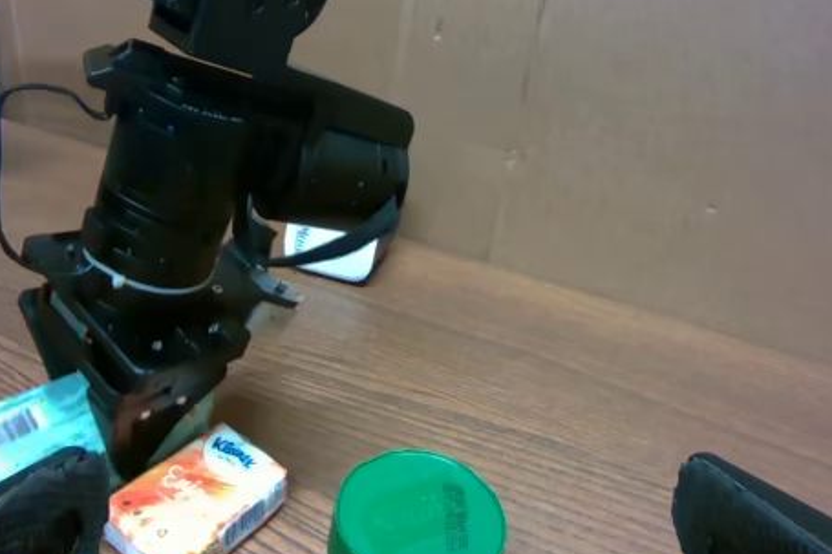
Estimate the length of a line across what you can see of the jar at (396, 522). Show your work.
True span: about 6.3 cm
Endpoints: (333, 522), (503, 522)
Apparent span = 503 - 333 = 170 px
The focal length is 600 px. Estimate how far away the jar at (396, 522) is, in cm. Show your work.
Depth = focal length * true span / apparent span = 600 * 6.3 / 170 = 22.2 cm
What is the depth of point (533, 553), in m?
0.311
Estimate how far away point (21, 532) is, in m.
0.075
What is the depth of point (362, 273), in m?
0.551
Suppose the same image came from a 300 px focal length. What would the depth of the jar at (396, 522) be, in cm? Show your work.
Depth = focal length * true span / apparent span = 300 * 6.3 / 170 = 11.1 cm
